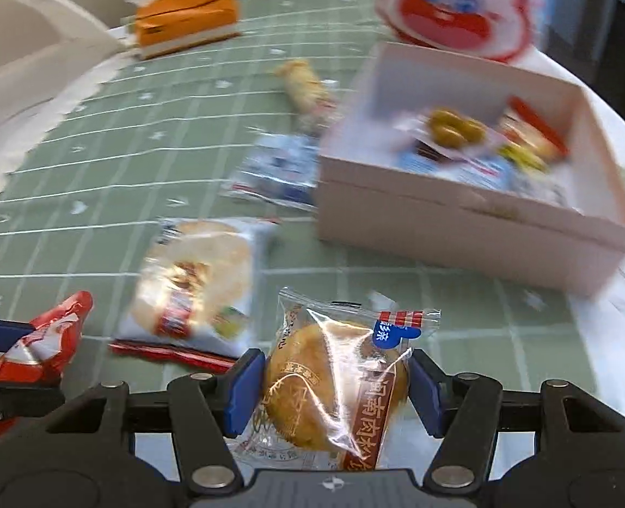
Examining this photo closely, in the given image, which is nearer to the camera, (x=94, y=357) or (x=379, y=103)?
(x=94, y=357)

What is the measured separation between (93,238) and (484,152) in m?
0.321

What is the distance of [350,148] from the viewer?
302 mm

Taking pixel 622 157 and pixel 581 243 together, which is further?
pixel 622 157

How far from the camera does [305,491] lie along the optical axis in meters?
0.053

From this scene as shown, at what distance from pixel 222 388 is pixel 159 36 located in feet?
1.897

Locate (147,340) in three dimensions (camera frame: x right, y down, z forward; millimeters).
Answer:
(-98, 51, 223)

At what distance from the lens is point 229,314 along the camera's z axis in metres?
0.222

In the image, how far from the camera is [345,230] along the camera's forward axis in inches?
10.20

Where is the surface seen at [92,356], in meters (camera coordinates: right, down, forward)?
(-0.141, 0.065, 0.227)

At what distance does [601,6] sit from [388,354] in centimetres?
335.9

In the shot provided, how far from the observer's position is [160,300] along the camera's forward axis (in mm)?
229

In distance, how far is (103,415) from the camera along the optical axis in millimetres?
73

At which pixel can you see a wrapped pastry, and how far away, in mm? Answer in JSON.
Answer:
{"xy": [337, 384], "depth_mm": 123}

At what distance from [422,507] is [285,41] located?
0.577 meters

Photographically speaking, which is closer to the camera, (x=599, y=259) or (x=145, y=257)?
(x=599, y=259)

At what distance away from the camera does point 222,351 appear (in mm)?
218

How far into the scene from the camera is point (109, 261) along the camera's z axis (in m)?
0.274

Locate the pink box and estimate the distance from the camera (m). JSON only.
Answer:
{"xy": [470, 220], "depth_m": 0.219}
